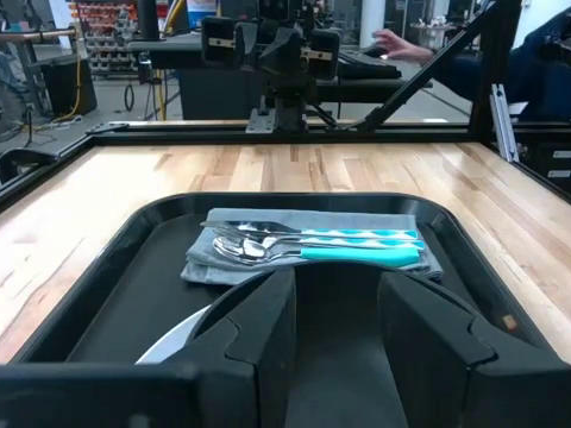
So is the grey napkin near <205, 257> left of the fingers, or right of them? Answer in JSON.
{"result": "left"}

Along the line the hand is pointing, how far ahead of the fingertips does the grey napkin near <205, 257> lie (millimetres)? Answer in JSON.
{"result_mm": 229}

